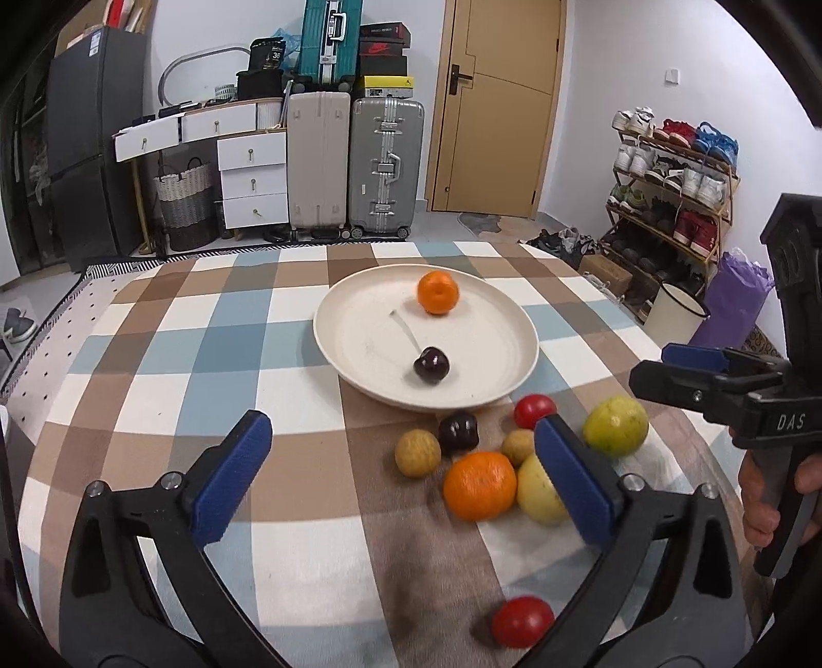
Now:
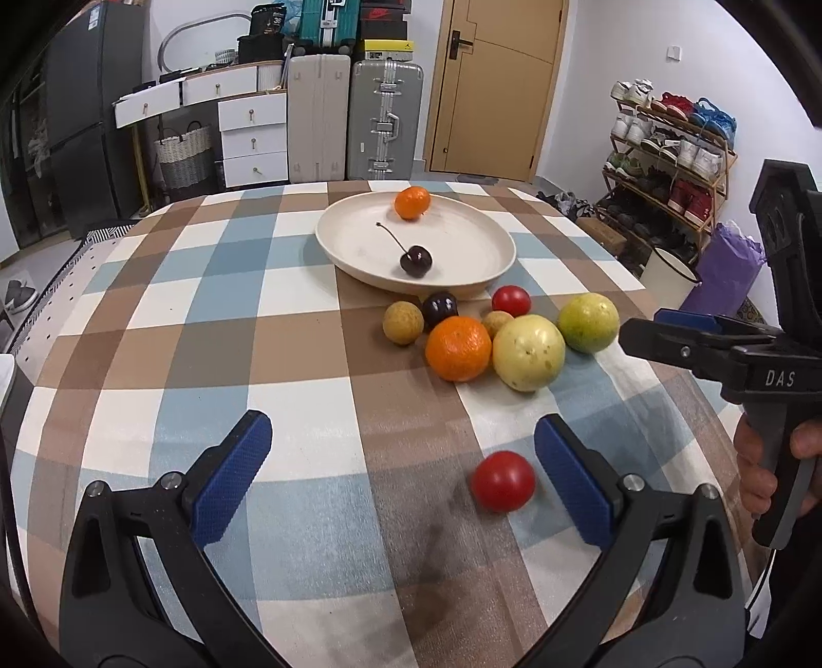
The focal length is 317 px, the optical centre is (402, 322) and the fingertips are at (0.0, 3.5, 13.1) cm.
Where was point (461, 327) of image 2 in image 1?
[484, 469]
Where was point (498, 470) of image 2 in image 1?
[518, 616]
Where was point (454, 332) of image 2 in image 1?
[477, 475]
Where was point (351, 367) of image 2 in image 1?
[361, 505]
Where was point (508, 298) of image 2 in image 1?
[532, 409]
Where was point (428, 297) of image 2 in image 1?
[445, 417]
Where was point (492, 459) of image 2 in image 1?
[513, 605]
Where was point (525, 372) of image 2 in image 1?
[553, 514]
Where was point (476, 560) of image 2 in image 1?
out of view
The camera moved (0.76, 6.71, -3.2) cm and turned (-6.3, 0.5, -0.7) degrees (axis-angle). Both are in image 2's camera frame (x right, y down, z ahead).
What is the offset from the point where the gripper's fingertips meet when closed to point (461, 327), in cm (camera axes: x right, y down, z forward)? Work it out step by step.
Same point in image 1: (484, 469)
Lens distortion: too large to triangulate
Depth ~ 21.3 cm
Right of the camera = (x - centre x) * depth / focal length = (461 - 402) * 21.3 / 317 = 4.0 cm
Down from the camera = (y - centre y) * depth / focal length = (327 - 322) * 21.3 / 317 = 0.3 cm
From the fingertips = (right, down, depth) - fingertips = (4.0, 0.3, 21.3) - (0.0, 3.5, 13.1) = (4.0, -3.2, 8.2) cm
Between the fingers? no
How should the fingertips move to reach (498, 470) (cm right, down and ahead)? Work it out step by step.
Same point in image 1: (518, 616)
Lens distortion: too large to triangulate
Depth ~ 15.0 cm
Right of the camera ~ 5.1 cm
Down from the camera ~ 7.9 cm
From the fingertips = (right, down, depth) - fingertips = (5.1, 7.9, 15.0) - (0.0, 3.5, 13.1) = (5.1, 4.4, 1.9) cm
Between the fingers? no
